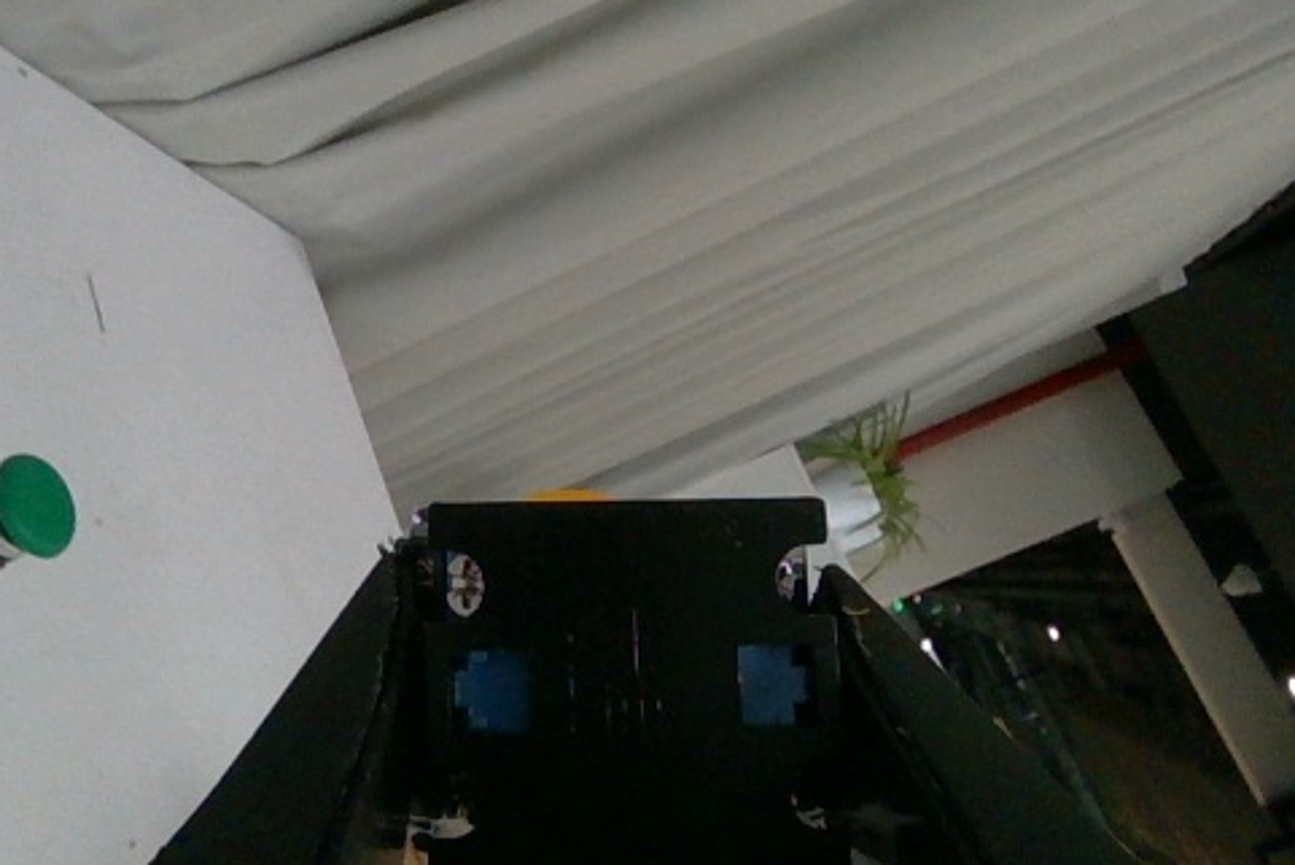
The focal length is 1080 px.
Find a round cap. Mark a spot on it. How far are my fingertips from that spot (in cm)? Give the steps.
Where the fingertips would meet: pixel (596, 559), depth ≈ 10.2 cm
Round cap: pixel (30, 494), depth ≈ 37.5 cm
Forward = object depth − fingertip depth = 37.5 − 10.2 = 27.3 cm
Right of the fingertips ≈ -17.4 cm
Down from the fingertips ≈ 3.5 cm
Distance = √(forward² + right² + down²) = √(27.3² + (-17.4)² + 3.5²) = 32.6 cm
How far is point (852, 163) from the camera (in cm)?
111.1
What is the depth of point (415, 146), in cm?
85.4
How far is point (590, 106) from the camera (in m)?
0.901
